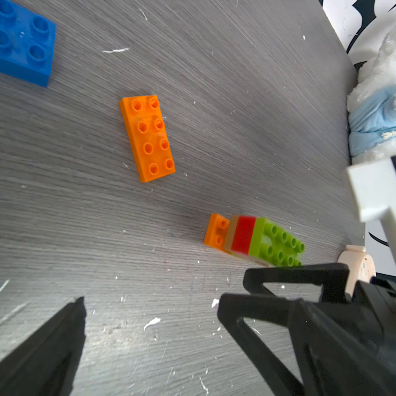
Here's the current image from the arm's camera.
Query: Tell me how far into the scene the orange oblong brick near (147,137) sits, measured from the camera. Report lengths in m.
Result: about 0.178 meters
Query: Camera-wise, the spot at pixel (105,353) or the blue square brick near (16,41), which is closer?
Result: the blue square brick near (16,41)
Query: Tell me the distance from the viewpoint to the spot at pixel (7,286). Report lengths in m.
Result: about 0.126 meters
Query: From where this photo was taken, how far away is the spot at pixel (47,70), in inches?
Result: about 4.9 inches
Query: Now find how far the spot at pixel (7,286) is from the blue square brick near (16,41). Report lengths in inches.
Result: about 5.2 inches
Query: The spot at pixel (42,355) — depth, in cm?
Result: about 6.9 centimeters
